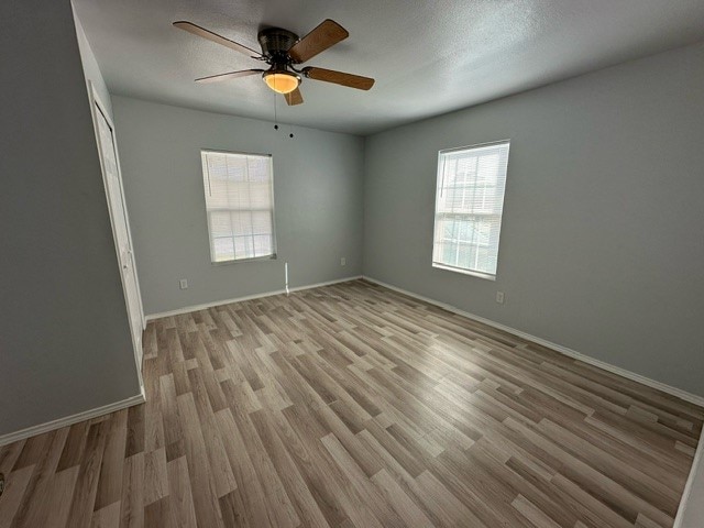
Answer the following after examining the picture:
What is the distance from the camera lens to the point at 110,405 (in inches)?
74.3

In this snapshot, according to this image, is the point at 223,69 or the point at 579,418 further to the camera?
the point at 223,69

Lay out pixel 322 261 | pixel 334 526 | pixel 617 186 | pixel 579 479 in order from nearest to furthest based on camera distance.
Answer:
pixel 334 526 → pixel 579 479 → pixel 617 186 → pixel 322 261

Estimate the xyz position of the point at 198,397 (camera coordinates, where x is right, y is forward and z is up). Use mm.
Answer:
(-1137, 2035, -991)

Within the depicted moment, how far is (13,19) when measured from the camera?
1.38 metres

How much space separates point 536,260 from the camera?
2.81 m

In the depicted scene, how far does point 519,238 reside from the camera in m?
2.91

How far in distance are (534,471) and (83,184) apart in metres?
3.04

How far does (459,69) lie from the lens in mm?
2254

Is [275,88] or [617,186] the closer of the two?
[275,88]

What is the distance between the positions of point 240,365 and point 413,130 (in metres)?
3.69

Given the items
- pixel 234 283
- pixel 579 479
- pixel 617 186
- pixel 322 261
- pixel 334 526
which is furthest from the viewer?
pixel 322 261

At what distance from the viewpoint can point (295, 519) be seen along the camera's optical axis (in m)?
1.25

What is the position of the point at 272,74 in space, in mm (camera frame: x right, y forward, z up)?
(-523, 1802, 1245)

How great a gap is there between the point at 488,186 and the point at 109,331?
3699 mm

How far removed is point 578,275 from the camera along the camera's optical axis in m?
2.53

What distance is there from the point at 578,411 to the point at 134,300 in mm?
3799

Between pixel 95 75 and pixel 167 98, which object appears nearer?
pixel 95 75

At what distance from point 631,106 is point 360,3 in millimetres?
2199

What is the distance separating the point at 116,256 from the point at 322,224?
3141 mm

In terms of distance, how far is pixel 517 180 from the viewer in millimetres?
2863

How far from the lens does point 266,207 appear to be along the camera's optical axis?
405 cm

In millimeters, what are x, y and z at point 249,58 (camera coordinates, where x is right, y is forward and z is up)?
(-784, 2094, 1564)
